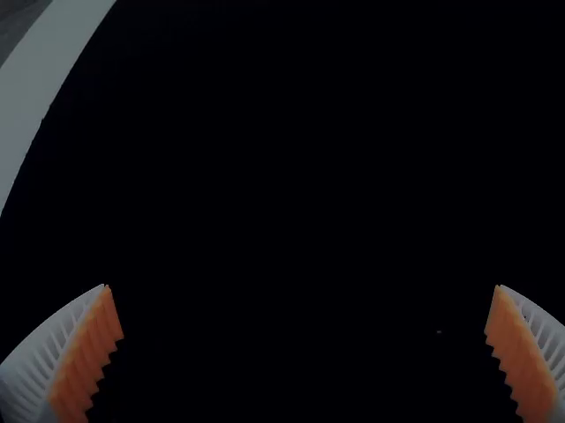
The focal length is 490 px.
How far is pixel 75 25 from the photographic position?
1.824 feet

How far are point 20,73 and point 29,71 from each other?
0.070 feet

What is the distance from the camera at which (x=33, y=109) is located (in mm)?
434

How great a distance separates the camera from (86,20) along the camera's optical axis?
55.6cm

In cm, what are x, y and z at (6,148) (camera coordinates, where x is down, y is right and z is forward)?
(-7.4, -30.9, 40.1)

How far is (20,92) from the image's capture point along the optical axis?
470 mm

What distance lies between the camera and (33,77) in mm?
484

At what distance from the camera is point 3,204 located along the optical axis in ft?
1.138

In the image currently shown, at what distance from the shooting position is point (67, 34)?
1.780ft

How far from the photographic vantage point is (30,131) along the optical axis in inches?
16.06

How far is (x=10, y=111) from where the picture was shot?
44.7 cm

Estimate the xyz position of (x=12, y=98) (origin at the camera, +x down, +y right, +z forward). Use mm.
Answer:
(-149, -359, 467)

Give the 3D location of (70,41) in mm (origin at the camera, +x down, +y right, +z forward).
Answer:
(-234, -312, 523)
